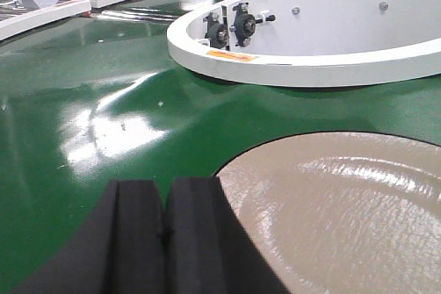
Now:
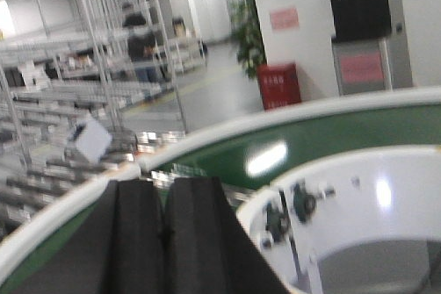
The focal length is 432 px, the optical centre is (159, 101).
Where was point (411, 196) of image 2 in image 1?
[345, 24]
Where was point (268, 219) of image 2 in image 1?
[207, 29]
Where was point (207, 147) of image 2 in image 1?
out of view
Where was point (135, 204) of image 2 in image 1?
on the gripper
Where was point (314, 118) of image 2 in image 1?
out of view
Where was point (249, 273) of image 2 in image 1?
on the gripper
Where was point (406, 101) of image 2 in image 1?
out of view
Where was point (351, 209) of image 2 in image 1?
[288, 36]
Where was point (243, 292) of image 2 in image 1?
on the gripper
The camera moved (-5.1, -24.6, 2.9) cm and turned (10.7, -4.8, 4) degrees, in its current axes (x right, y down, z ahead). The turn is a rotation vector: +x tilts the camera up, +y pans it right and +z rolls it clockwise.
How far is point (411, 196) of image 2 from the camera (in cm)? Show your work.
In image 1: (345, 24)
Lens distortion: small
Corrected for the turn = (345, 24) rotated by (-10.7, 4.8, -4) degrees = (382, 90)
Shift in y = 90 - 196 = -106 px
Pixels from centre = 90 - 101 = -11 px
Depth = (focal length × move down - pixels from centre × move ahead) / shift = (432 × (-24.6) - (-11) × 2.9) / (-106) = (-10627.2 - (-31.9)) / (-106) = -10595.3 / (-106) = 100.0 cm
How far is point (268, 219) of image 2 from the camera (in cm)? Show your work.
In image 1: (207, 29)
Lens distortion: small
Corrected for the turn = (207, 29) rotated by (-10.7, 4.8, -4) degrees = (241, 106)
Shift in y = 106 - 219 = -113 px
Pixels from centre = 106 - 101 = 5 px
Depth = (focal length × move down - pixels from centre × move ahead) / shift = (432 × (-24.6) - 5 × 2.9) / (-113) = (-10627.2 - 14.5) / (-113) = -10641.7 / (-113) = 94.2 cm
